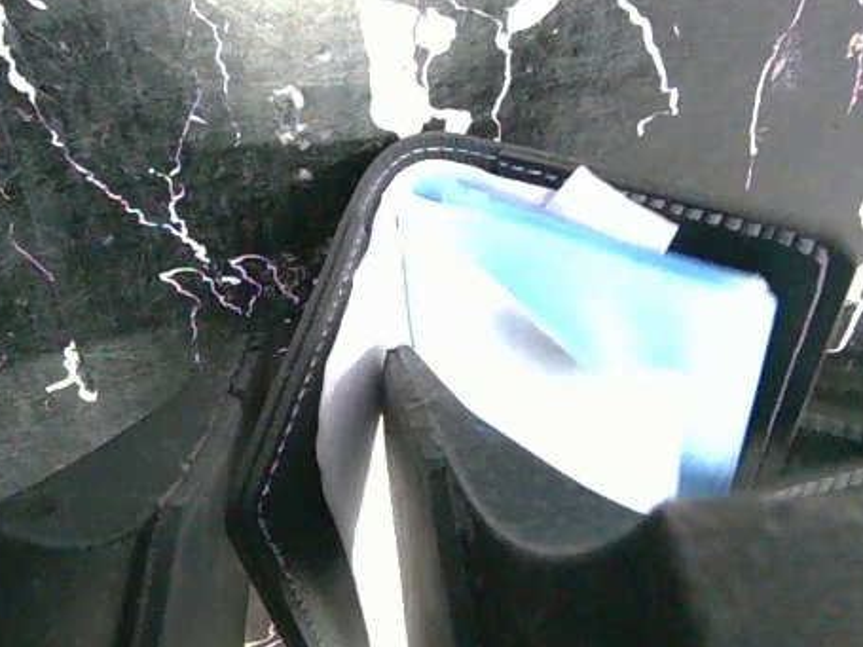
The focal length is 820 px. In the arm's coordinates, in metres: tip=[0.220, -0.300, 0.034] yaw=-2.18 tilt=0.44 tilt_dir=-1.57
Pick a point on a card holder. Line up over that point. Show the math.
Card holder: pixel (279, 518)
Spot straight below the gripper: (321, 359)
Offset right in the image ≈ -0.018 m
Offset up in the image ≈ 0.005 m, ignoring height (the point only appears below the landing spot because of the viewpoint)
Image right, in the arm's axes = (cos(yaw), sin(yaw)) = (cos(-2.18), sin(-2.18)) = (-0.572, -0.820)
Image up, in the arm's axes = (-sin(yaw), cos(yaw)) = (0.820, -0.572)
Move = offset right × image right + offset up × image up = -0.018 × (-0.572, -0.820) + 0.005 × (0.820, -0.572) = (0.014, 0.012) m
New position = tip + move = (0.220, -0.300) + (0.014, 0.012) = (0.234, -0.288) m
Length of the move = √(0.014² + 0.012²) = 0.018 m
Lined up before the move (within 0.02 m)? 0.018 < 0.02, so yes
